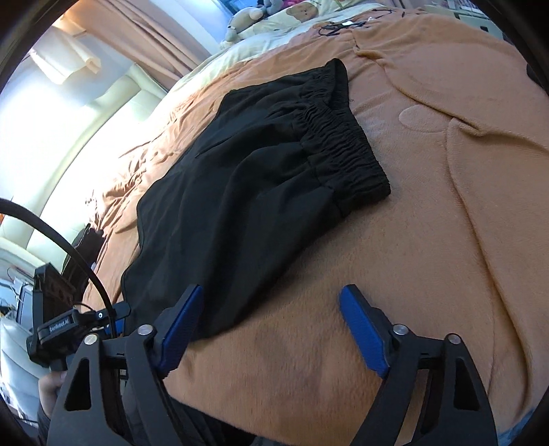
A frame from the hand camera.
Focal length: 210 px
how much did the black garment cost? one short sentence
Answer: I can't tell what the black garment cost from a photo.
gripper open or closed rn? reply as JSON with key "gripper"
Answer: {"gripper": "open"}
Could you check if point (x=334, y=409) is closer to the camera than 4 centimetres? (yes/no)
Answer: no
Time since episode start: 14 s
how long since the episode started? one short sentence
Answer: It's been 14 s since the episode started.
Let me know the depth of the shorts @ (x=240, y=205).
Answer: Close to 16.9 centimetres.
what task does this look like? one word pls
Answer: Folding
